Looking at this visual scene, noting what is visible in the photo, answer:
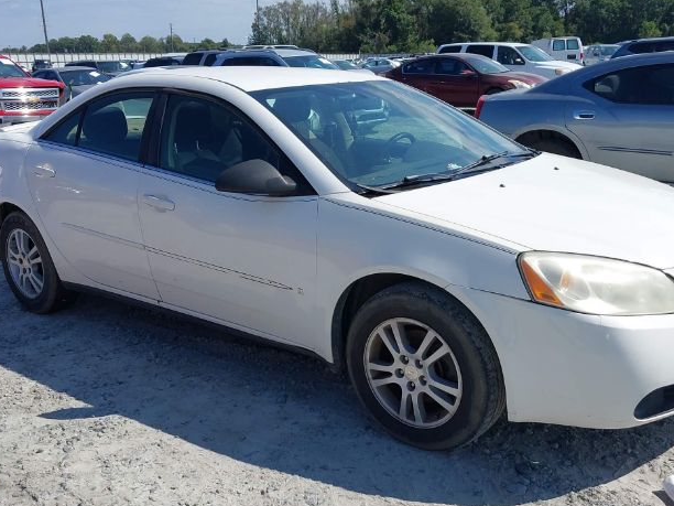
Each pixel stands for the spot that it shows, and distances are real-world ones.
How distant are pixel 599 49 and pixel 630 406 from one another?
132 feet

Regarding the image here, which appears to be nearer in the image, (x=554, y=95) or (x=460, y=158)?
(x=460, y=158)

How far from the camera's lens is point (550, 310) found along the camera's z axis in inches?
112

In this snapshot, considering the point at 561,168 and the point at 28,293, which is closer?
the point at 561,168

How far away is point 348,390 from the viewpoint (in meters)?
3.95

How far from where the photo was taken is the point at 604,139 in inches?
290

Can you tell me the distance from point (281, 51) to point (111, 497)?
59.1 feet

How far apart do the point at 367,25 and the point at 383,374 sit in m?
80.4

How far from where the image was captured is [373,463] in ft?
10.6

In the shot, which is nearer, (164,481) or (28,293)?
(164,481)

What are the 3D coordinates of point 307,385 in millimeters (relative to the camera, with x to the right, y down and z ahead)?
(-155, 704, 4022)

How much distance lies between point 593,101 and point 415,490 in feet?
18.3

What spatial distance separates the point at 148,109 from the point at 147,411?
67.1 inches

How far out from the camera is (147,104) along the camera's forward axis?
4367 mm

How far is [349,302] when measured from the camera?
3495mm

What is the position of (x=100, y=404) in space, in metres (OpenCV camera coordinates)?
(-1.21, 0.77, 3.88)

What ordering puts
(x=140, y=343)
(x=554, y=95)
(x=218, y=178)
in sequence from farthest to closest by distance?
(x=554, y=95), (x=140, y=343), (x=218, y=178)

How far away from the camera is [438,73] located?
62.5ft

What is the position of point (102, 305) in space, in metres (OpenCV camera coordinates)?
(-1.64, 0.37, 5.32)

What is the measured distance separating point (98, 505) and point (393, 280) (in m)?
1.52

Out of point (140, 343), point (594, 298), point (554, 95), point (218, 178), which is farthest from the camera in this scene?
point (554, 95)

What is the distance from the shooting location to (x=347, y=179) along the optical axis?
353cm

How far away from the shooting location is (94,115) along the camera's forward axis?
469 cm
